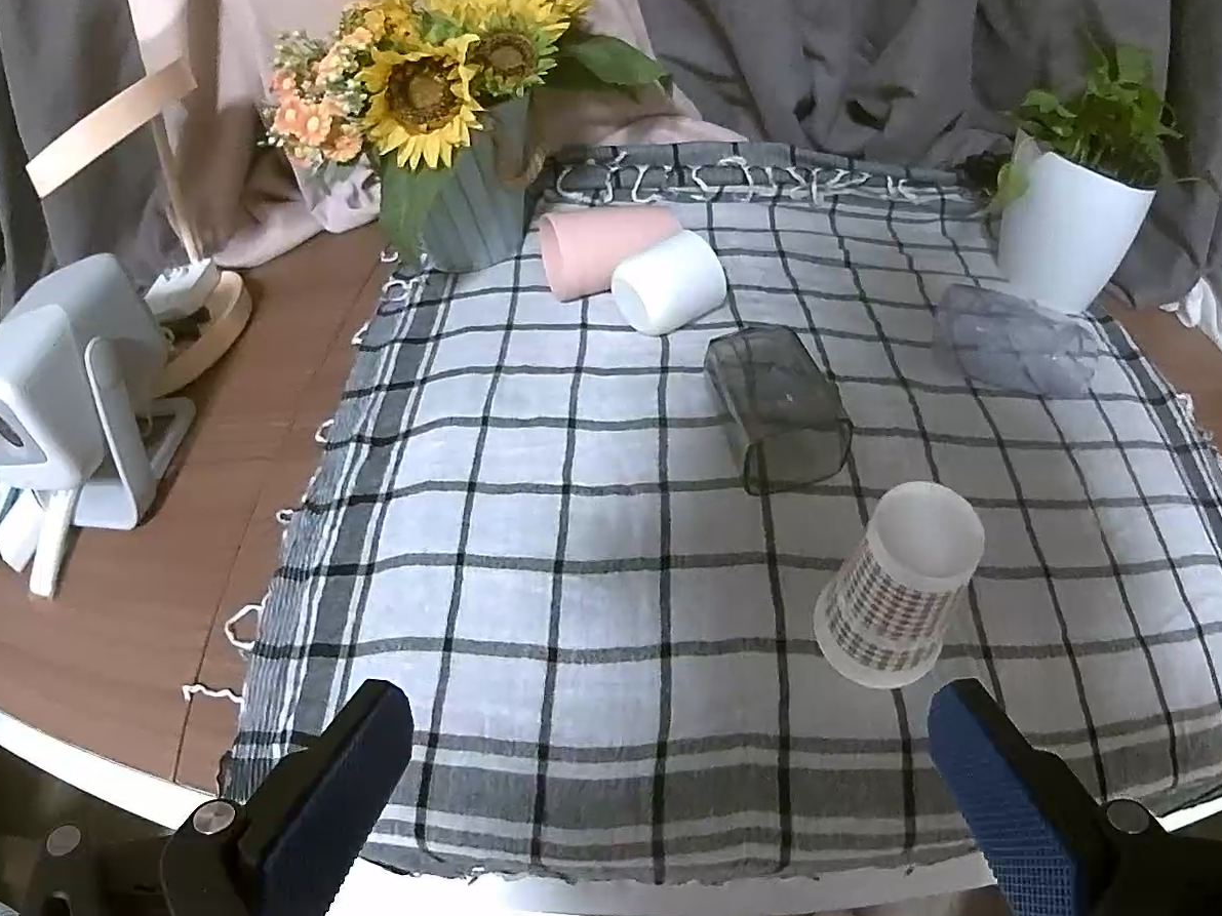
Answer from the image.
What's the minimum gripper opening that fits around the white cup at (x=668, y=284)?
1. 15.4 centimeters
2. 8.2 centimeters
2

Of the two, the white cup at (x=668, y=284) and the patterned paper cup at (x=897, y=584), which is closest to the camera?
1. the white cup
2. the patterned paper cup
2

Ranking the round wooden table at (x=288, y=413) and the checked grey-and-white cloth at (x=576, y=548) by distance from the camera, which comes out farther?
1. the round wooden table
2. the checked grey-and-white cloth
1

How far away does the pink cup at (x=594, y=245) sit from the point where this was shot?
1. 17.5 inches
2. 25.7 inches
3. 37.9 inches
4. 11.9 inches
1

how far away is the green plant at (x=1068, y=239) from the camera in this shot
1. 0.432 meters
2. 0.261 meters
1

